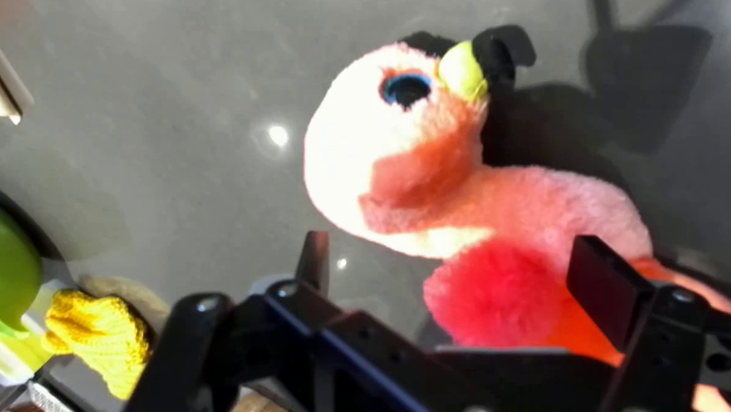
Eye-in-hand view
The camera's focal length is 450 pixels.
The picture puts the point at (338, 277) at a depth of 33.2 cm.
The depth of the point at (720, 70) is 16.3 cm.
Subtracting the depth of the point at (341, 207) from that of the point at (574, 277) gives -3.6 cm.
